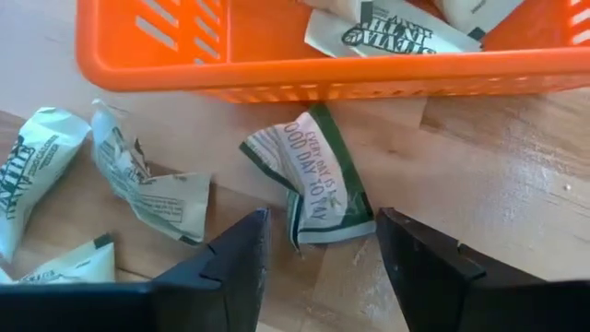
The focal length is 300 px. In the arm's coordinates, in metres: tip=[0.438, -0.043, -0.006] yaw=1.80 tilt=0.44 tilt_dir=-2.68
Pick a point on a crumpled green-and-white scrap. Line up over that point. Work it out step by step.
Crumpled green-and-white scrap: pixel (315, 180)
Going straight down, the gripper lands at: (327, 218)
Gap right in the picture ≈ -0.004 m
Gap up in the picture ≈ 0.013 m
Picture right, in the arm's axes = (cos(yaw), sin(yaw)) = (cos(1.80), sin(1.80)) = (-0.227, 0.974)
Picture up, in the arm's axes = (-sin(yaw), cos(yaw)) = (-0.974, -0.227)
Move = gap right · picture right + gap up · picture up = -0.004 · (-0.227, 0.974) + 0.013 · (-0.974, -0.227) = (-0.012, -0.007) m
Target = tip + move = (0.438, -0.043) + (-0.012, -0.007) = (0.426, -0.050) m
Distance to move = √((-0.012)² + (-0.007)²) = 0.014 m
Already lined up (within 0.02 m)? 0.014 < 0.02, so yes
